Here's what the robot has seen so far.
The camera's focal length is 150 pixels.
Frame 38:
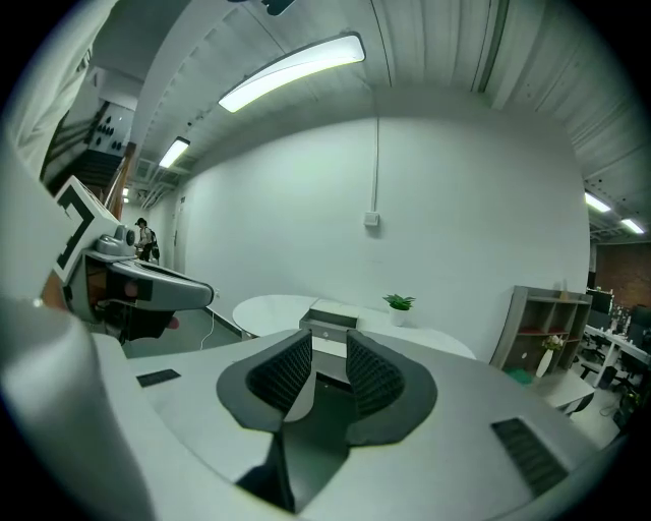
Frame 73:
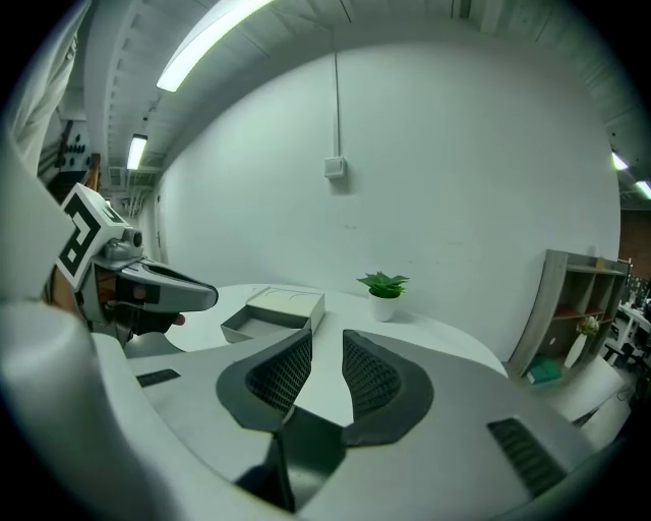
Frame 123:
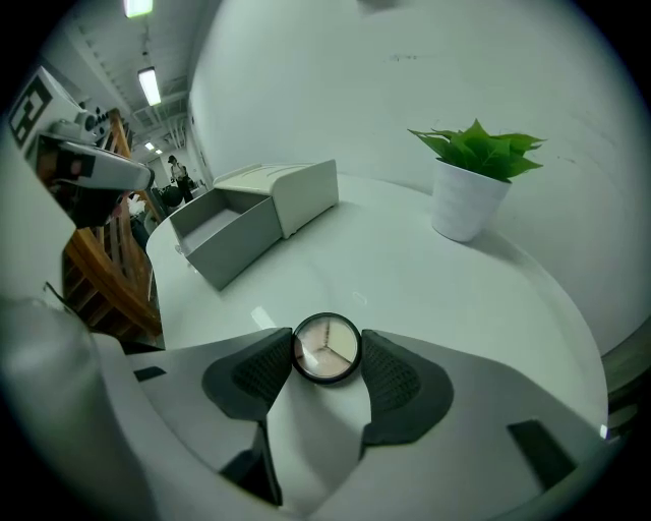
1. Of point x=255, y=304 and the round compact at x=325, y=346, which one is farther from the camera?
point x=255, y=304
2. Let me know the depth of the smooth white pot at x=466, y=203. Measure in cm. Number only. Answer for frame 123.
14
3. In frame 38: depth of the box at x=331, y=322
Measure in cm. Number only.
73
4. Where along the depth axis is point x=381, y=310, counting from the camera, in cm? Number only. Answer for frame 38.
96
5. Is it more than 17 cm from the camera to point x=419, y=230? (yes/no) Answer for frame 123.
yes
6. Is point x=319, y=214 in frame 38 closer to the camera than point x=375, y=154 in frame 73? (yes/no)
no
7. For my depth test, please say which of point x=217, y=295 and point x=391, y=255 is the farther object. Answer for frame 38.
point x=217, y=295
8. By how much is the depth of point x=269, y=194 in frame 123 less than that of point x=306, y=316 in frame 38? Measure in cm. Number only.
51
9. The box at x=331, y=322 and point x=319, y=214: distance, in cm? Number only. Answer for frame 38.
77
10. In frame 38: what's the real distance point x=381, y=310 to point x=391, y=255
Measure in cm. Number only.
38
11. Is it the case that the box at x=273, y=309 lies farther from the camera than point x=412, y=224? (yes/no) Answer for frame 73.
no
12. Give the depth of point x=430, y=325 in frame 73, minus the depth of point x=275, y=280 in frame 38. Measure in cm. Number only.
-85
